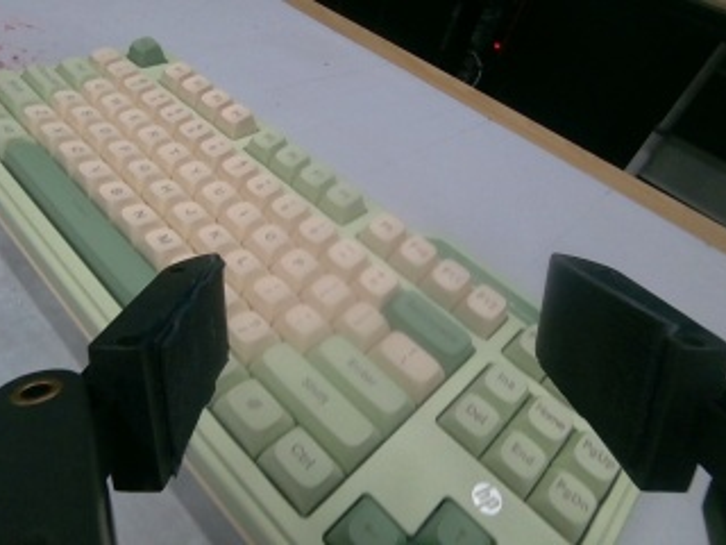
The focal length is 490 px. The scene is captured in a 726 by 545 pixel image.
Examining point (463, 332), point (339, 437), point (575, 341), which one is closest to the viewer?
point (575, 341)

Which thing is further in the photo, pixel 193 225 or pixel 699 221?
pixel 699 221

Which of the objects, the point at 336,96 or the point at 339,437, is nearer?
the point at 339,437

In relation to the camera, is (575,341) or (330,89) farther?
(330,89)

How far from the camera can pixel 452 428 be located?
17.4cm

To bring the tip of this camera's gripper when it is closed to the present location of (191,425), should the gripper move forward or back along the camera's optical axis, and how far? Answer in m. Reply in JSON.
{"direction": "back", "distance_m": 0.034}

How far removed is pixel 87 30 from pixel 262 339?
1.153 feet

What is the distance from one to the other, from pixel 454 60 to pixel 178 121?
1766 mm

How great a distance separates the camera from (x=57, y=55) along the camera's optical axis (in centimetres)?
34.6

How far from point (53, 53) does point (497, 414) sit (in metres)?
0.383

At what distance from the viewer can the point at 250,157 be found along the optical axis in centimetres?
26.2

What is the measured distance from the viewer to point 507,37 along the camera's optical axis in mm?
1743

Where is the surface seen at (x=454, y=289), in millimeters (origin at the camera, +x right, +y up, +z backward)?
(39, -7, -212)

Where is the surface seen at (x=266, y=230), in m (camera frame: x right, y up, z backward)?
(-0.043, 0.019, -0.219)

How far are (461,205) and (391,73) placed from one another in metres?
0.205

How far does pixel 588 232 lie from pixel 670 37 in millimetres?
1389

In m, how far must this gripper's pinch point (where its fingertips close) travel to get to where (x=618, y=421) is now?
0.052

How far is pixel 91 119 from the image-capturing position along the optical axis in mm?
249

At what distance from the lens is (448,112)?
437mm

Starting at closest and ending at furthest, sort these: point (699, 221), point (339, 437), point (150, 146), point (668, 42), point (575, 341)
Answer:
1. point (575, 341)
2. point (339, 437)
3. point (150, 146)
4. point (699, 221)
5. point (668, 42)

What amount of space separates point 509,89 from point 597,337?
75.75 inches

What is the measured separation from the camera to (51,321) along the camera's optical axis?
0.638 ft

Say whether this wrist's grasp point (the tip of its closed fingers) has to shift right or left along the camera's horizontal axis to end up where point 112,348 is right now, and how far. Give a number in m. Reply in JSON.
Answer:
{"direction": "left", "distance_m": 0.038}

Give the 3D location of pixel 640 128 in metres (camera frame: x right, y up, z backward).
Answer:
(0.827, 0.430, -1.493)

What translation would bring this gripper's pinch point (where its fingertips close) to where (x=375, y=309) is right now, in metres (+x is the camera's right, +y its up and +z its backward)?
(0.001, -0.009, -0.092)

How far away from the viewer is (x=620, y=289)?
0.083 meters

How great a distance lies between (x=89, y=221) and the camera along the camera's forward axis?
200 mm
